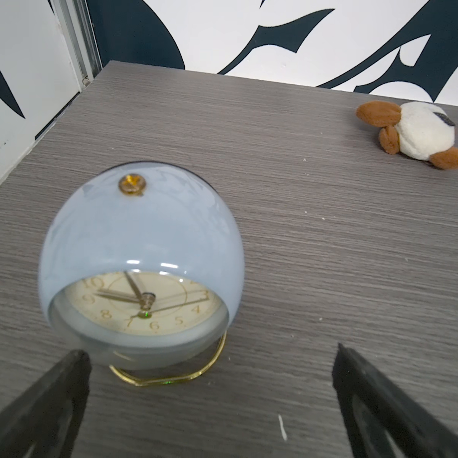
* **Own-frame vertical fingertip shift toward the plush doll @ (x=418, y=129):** up
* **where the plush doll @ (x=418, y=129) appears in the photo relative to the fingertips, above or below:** above
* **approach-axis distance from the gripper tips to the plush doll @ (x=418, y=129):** 20cm
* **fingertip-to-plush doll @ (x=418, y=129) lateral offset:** right by 21cm
